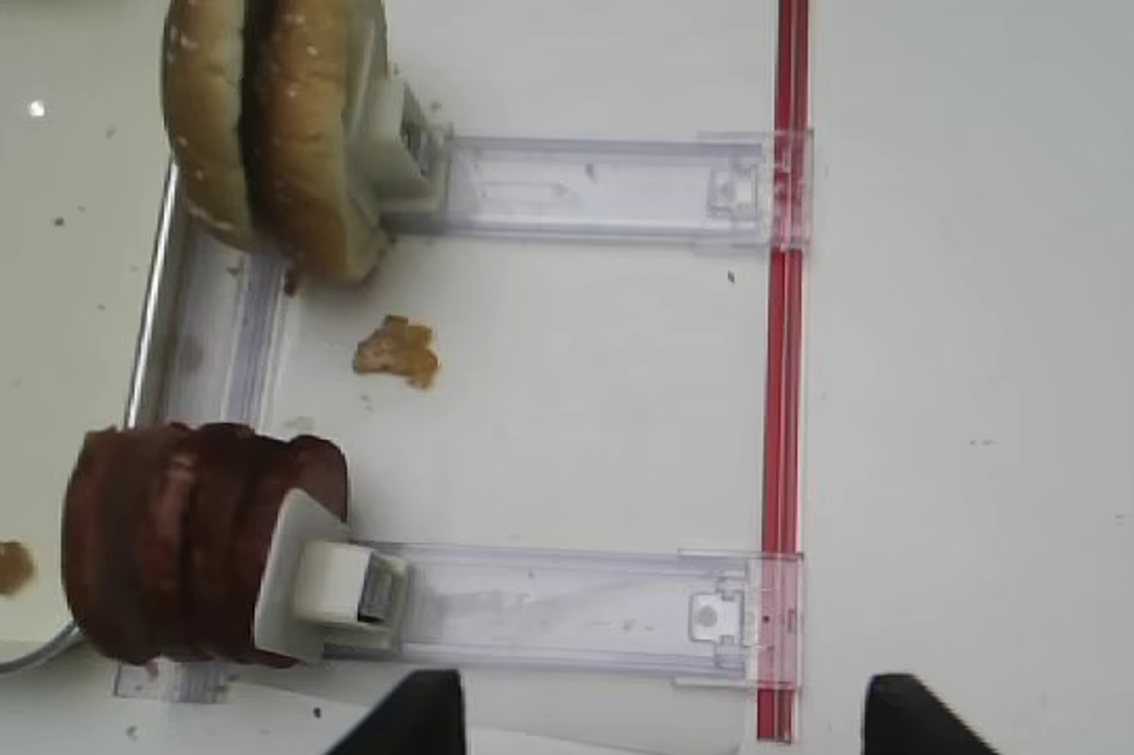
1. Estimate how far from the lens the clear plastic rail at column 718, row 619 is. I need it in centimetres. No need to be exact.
29
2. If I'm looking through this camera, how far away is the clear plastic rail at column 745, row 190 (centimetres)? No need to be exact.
33
